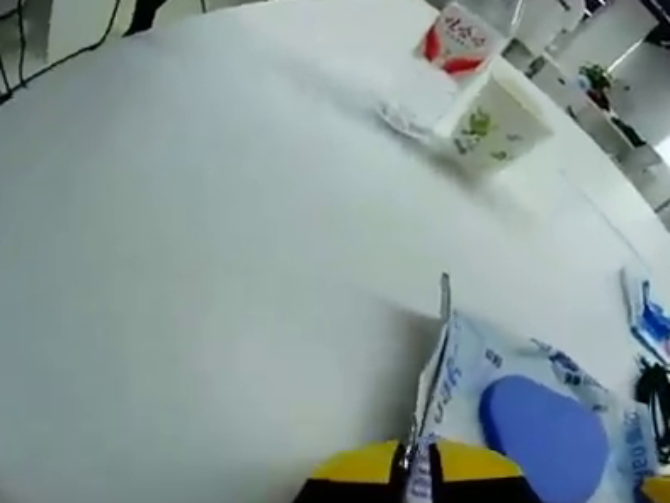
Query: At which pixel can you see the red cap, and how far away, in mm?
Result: I can't tell, because I don't see any red cap.
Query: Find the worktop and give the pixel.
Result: (167,220)
